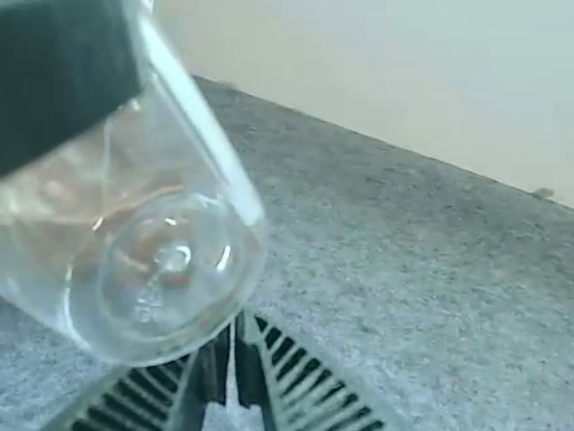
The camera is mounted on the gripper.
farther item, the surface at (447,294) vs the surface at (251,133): the surface at (251,133)
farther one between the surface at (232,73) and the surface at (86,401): the surface at (232,73)
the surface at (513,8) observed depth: 396 millimetres
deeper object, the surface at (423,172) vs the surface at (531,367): the surface at (423,172)
